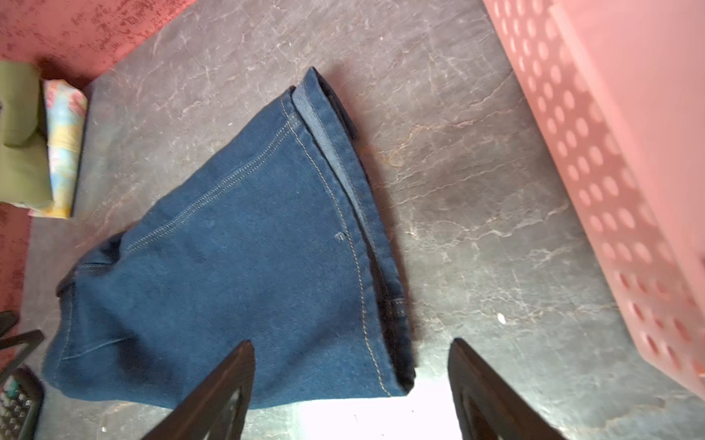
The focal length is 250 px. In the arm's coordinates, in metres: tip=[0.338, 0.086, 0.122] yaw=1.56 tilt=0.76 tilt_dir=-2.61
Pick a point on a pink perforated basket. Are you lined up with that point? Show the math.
Pink perforated basket: pixel (610, 153)
Going straight down, the gripper lands at: (410, 308)
Error right in the image ≈ 0.100 m
Error up in the image ≈ 0.077 m
Image right, in the arm's axes = (cos(yaw), sin(yaw)) = (cos(1.56), sin(1.56)) = (0.011, 1.000)
Image up, in the arm's axes = (-sin(yaw), cos(yaw)) = (-1.000, 0.011)
Move = error right × image right + error up × image up = 0.100 × (0.011, 1.000) + 0.077 × (-1.000, 0.011) = (-0.076, 0.101) m
Target = tip + move = (0.338, 0.086) + (-0.076, 0.101) = (0.262, 0.187) m
Length of the move = √((-0.076)² + 0.101²) = 0.126 m
Lined up (within 0.02 m)? 0.126 ≥ 0.02, so no
